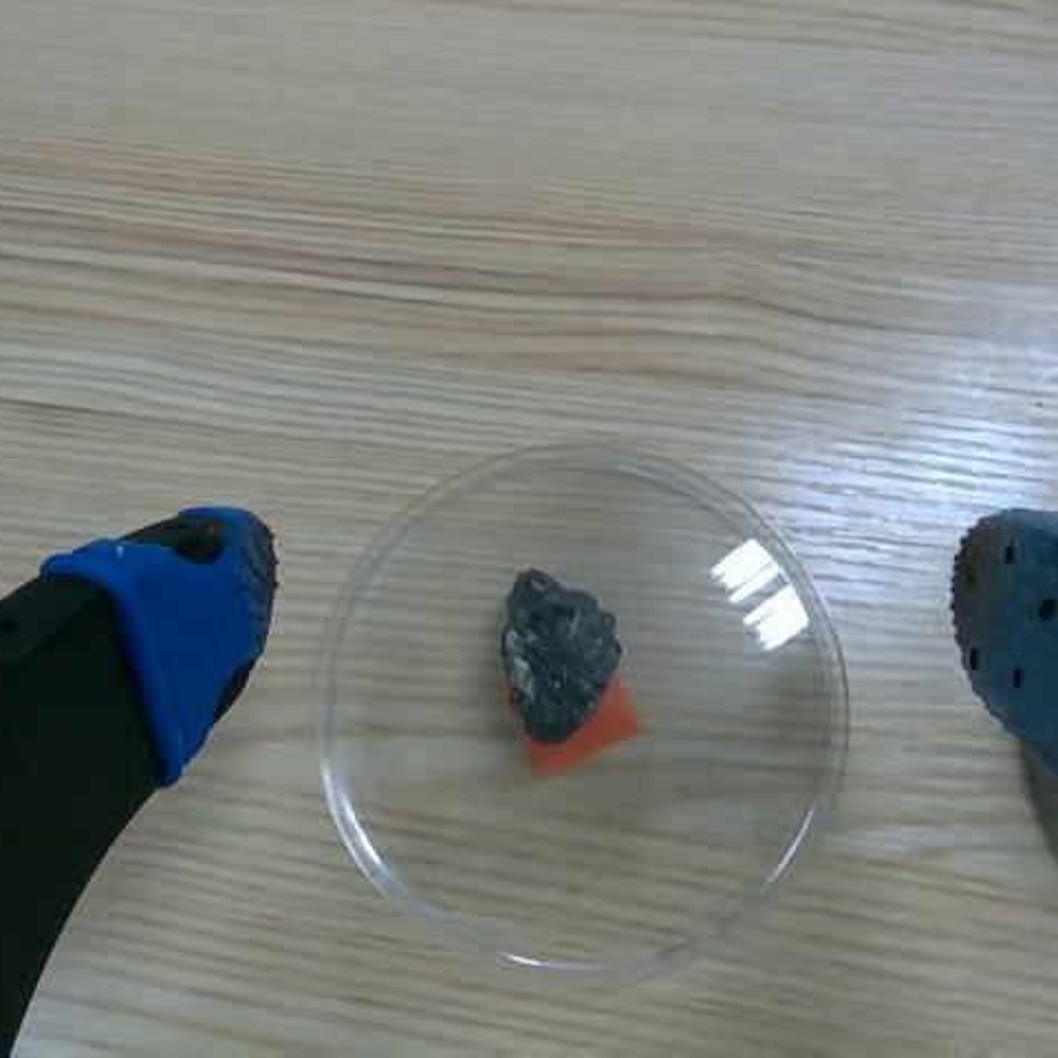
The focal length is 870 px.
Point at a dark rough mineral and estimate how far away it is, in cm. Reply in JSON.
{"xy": [563, 651], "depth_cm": 15.1}
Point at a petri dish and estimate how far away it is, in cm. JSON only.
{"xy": [607, 869], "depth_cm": 15.6}
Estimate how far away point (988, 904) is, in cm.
15.1
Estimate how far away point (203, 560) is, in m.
0.099
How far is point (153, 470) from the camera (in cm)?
18.1
